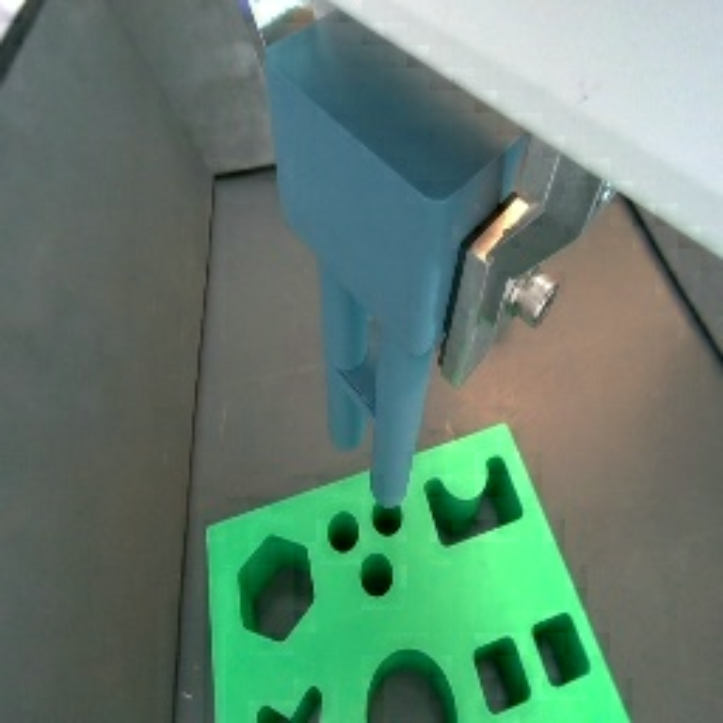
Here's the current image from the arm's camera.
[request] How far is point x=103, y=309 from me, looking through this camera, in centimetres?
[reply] Approx. 37.6 cm.
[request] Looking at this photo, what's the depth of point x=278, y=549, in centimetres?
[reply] Approx. 32.0 cm.
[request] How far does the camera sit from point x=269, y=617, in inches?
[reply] Approx. 12.8 in.
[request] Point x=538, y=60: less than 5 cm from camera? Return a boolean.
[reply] False
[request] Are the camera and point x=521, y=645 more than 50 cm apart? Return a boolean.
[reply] False
